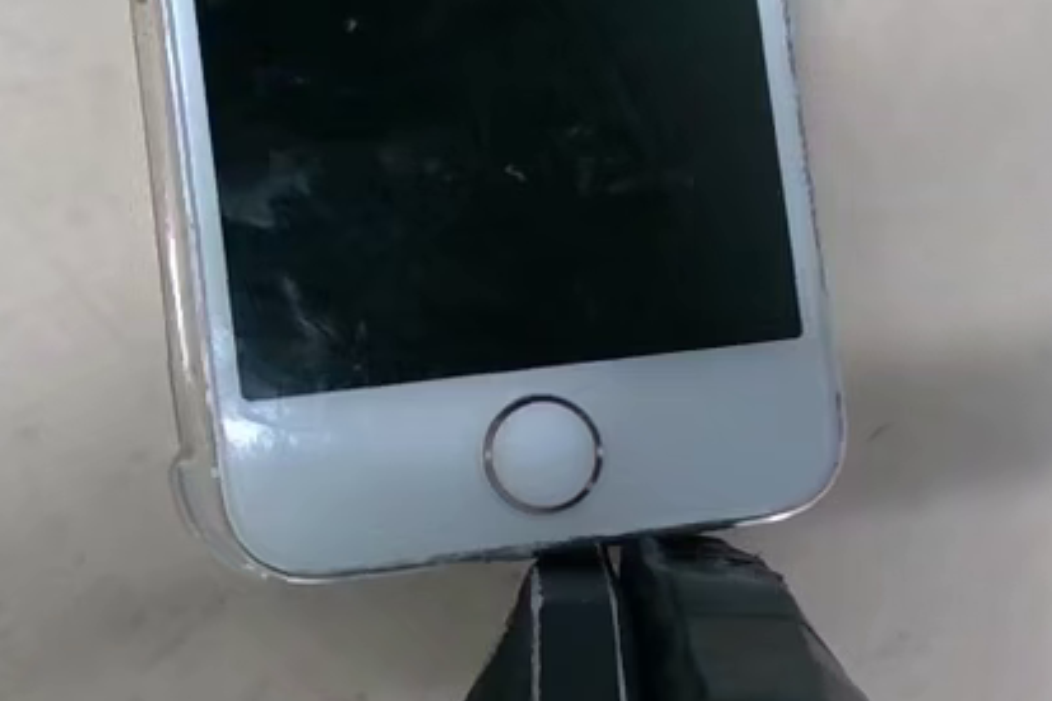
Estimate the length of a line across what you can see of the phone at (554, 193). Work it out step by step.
Physical size ≈ 5.6 cm
Edges: (160, 231), (803, 170)
Size in pixels = √((803 - 160)² + (231 - 170)²) = 646 px
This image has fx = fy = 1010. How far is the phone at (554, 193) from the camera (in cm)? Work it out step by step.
Depth = focal length · physical size / size in pixels = 1010 · 5.6 / 646 = 8.8 cm
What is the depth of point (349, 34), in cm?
8.3
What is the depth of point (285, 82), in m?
0.082
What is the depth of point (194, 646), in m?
0.097
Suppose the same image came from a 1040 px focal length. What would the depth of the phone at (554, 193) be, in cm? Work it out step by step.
Depth = focal length · physical size / size in pixels = 1040 · 5.6 / 646 = 9.0 cm
